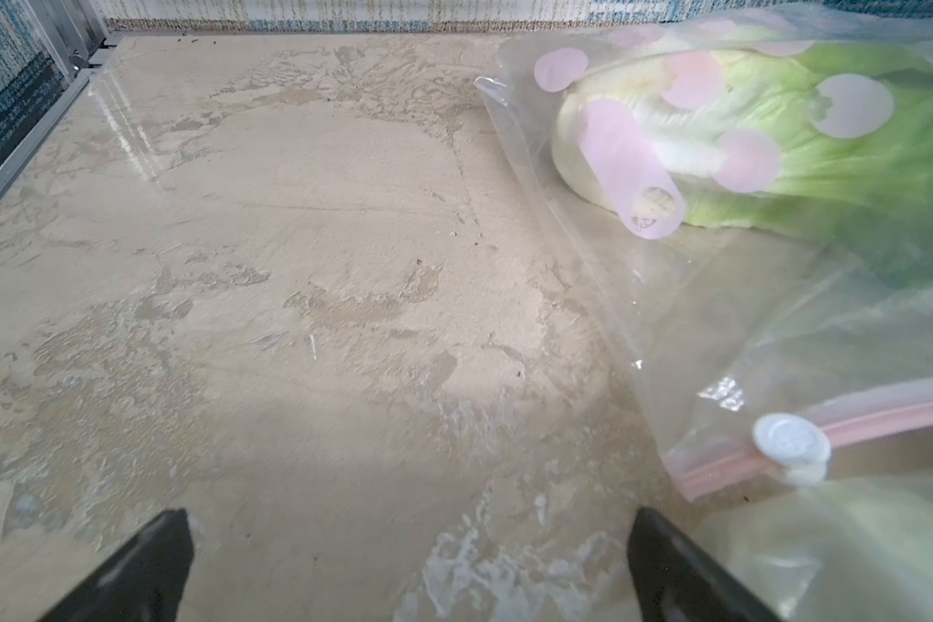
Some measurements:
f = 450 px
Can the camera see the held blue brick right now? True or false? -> false
